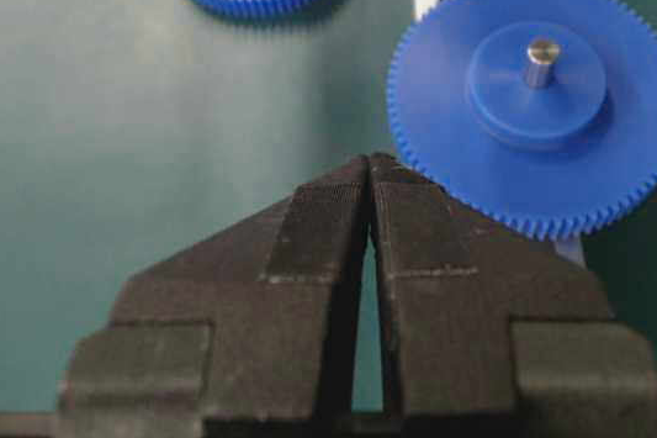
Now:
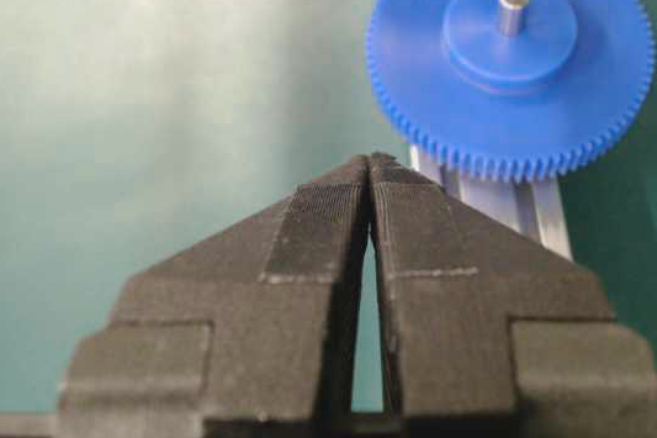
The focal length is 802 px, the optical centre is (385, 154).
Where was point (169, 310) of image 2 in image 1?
on the gripper
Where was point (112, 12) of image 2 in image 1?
[127, 38]
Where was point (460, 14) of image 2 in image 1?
[486, 63]
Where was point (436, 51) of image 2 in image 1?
[460, 100]
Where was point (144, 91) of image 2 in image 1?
[158, 123]
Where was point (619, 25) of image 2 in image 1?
[649, 79]
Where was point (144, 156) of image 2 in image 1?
[156, 191]
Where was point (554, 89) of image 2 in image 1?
[580, 146]
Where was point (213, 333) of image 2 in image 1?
on the gripper
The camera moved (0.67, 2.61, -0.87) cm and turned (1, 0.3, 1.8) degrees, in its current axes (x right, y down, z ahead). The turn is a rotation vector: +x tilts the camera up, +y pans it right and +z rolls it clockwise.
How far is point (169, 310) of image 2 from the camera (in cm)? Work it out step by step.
Same point in image 1: it moves with the camera, so can't triangulate
Depth by eye: about 8.7 cm
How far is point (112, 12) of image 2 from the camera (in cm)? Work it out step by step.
Same point in image 1: (127, 38)
Lens distortion: small
With the camera's turn undone = (127, 38) rotated by (-1, -0.3, -1.8) degrees = (120, 60)
Parallax in y = 60 - 12 = 48 px
Pixels from centre = 60 - 154 = -94 px
Depth = (focal length * move down - pixels from centre * move ahead) / parallax = (802 * 2.61 - (-94) * (-0.87)) / 48 = (2093.22 - 81.78) / 48 = 2011.44 / 48 = 41.9 cm
